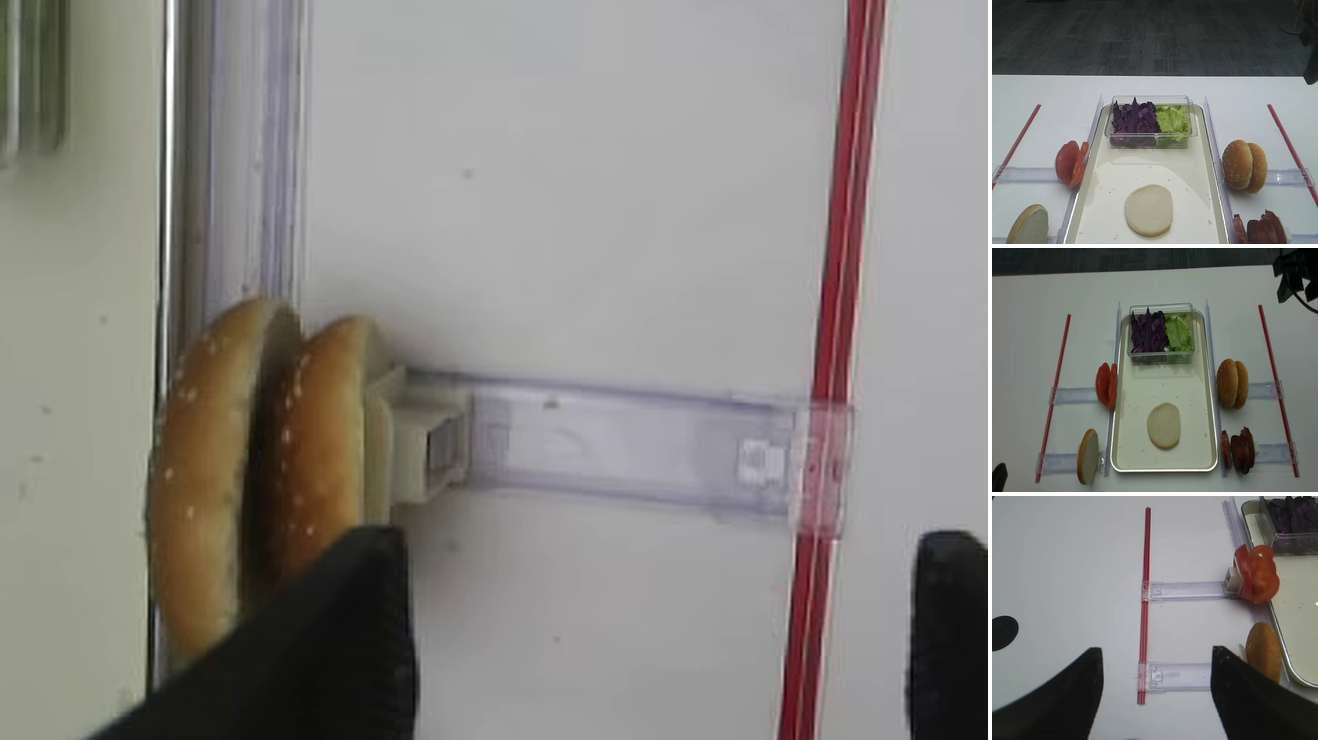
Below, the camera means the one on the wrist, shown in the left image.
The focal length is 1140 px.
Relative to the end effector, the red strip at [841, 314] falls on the right.
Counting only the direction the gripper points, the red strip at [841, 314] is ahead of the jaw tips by 20.3 cm.
